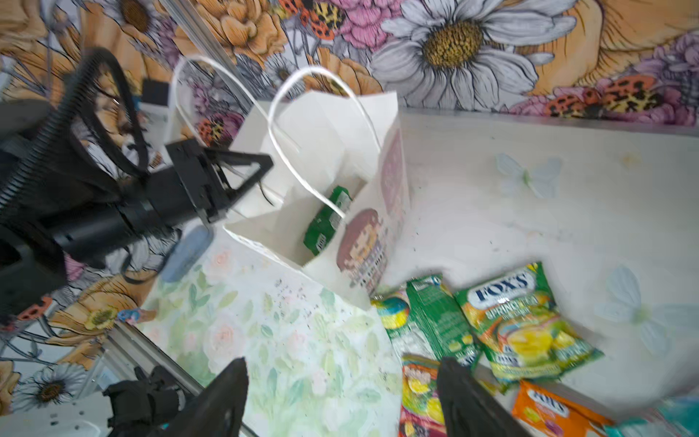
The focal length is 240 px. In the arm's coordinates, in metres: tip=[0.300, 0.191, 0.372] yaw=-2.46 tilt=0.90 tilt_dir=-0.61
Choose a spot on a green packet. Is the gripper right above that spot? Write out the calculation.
Green packet: pixel (326, 223)
Spot straight below the gripper: (412, 344)
Gap right in the image ≈ -0.120 m
Gap up in the image ≈ 0.176 m
Image right, in the arm's axes = (cos(yaw), sin(yaw)) = (cos(-2.46), sin(-2.46)) = (-0.777, -0.630)
Image up, in the arm's axes = (-sin(yaw), cos(yaw)) = (0.630, -0.777)
Move = gap right × image right + gap up × image up = -0.120 × (-0.777, -0.630) + 0.176 × (0.630, -0.777) = (0.204, -0.061) m
New position = tip + move = (0.300, 0.191) + (0.204, -0.061) = (0.504, 0.130) m
Length of the move = √(0.204² + (-0.061)²) = 0.213 m
Lined up (within 0.02 m)? 0.213 ≥ 0.02, so no
